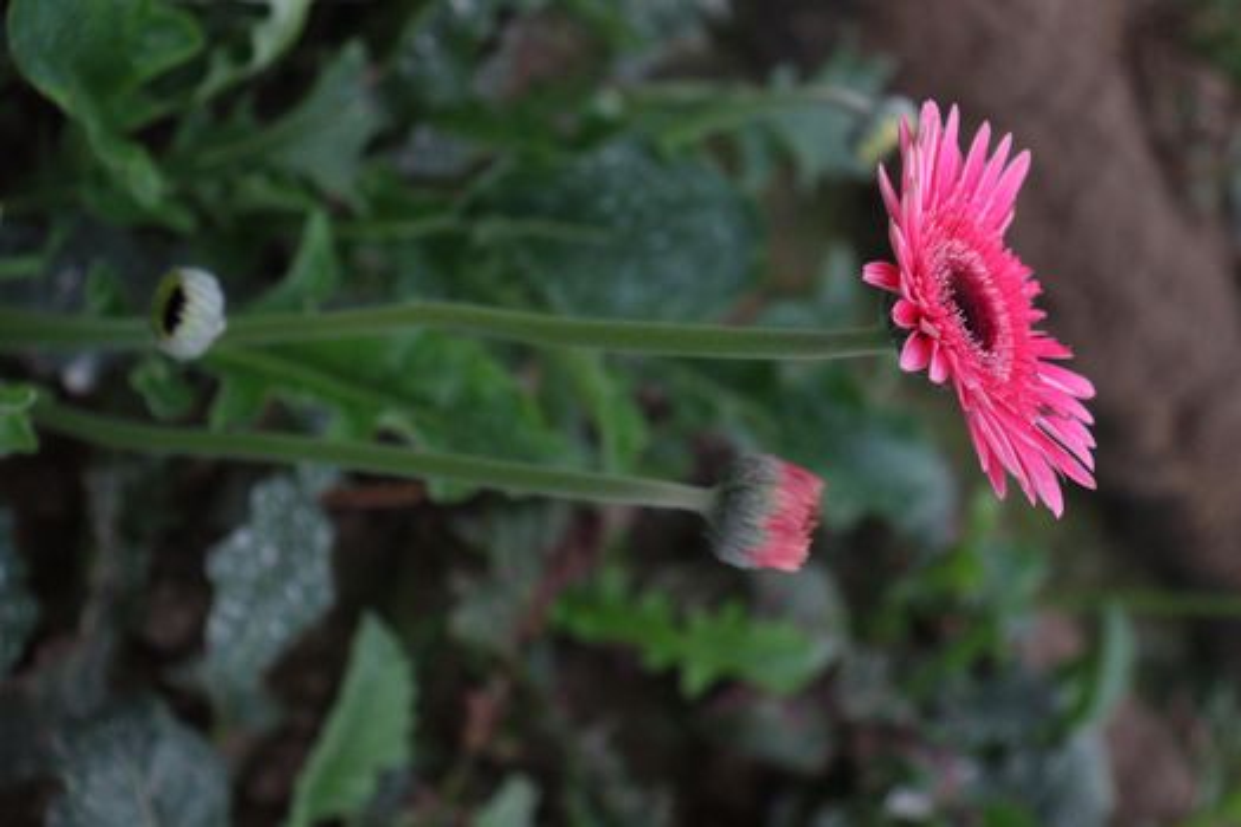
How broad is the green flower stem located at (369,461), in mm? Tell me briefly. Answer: About 7 mm, judging by the image.
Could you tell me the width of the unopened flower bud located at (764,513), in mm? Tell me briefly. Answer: Around 24 mm across.
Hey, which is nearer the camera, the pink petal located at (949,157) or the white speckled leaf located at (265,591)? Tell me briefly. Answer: Going with the pink petal.
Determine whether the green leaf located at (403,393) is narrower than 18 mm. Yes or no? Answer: No
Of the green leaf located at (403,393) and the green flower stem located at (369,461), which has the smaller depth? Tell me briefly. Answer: the green flower stem
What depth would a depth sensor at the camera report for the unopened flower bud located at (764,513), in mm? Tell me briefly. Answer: It's about 496 mm away.
